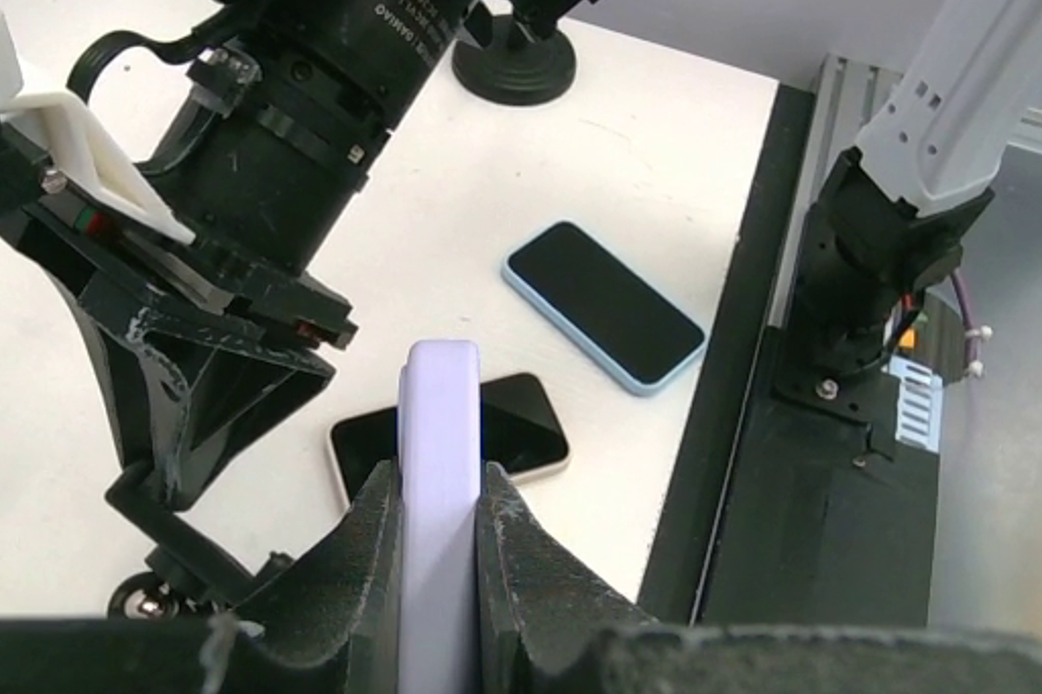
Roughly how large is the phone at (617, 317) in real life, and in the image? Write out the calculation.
Physical span: about 14.7 cm
Edge pixels: (532, 241), (678, 371)
Span in pixels = sqrt((678 - 532)^2 + (371 - 241)^2) = 195 px
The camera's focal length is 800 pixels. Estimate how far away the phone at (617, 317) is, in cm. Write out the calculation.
Distance = focal length * physical span / span in pixels = 800 * 14.7 / 195 = 60.3 cm
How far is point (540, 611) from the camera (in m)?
0.081
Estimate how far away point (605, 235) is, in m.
0.626
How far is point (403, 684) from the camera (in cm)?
10.9
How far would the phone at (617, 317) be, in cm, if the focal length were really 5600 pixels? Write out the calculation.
Distance = focal length * physical span / span in pixels = 5600 * 14.7 / 195 = 422.2 cm
